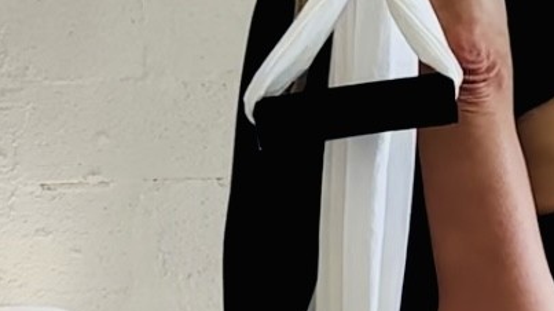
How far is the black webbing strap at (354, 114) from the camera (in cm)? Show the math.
Edge pixels: (254, 123), (456, 97)
Physical size ~ 13.8 cm
Size in the image = sqrt((456 - 254)**2 + (123 - 97)**2) = 204 px
Focal length ~ 2050 px
Distance from the camera = focal length * physical size / size in the image = 2050 * 13.8 / 204 = 138.7 cm
